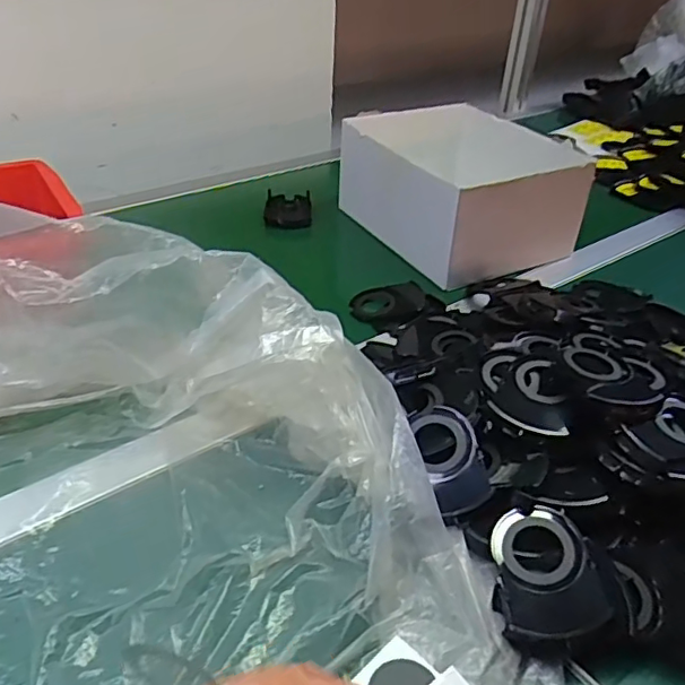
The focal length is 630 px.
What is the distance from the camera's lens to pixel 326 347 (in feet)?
1.40

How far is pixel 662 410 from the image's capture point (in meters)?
0.44

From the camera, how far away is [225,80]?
118.5 cm

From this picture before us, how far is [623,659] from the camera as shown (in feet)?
1.17

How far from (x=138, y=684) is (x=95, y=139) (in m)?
0.99

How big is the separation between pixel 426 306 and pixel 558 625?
0.35 m

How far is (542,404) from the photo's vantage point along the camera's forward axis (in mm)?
446

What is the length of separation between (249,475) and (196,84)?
92.8 centimetres

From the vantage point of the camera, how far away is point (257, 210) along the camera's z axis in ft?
2.61

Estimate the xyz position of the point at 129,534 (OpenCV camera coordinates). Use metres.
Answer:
(-0.140, 0.126, 0.418)

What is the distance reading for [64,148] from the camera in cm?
107.3

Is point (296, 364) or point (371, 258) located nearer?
point (296, 364)

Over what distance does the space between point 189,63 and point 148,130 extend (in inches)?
5.49

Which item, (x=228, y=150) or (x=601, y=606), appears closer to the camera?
(x=601, y=606)

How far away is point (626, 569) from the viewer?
1.239ft

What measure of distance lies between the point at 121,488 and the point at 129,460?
0.03 metres

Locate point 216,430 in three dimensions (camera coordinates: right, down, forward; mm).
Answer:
(-97, 67, 487)

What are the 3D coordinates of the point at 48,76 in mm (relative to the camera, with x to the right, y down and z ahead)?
(-472, -426, 1016)

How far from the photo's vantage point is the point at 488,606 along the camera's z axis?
1.210 ft

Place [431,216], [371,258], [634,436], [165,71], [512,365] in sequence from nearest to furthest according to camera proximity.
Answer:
[634,436] < [512,365] < [431,216] < [371,258] < [165,71]

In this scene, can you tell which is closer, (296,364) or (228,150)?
(296,364)

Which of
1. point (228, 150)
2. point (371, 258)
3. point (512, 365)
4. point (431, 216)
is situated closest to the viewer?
point (512, 365)

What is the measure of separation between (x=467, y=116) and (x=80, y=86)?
0.66 metres
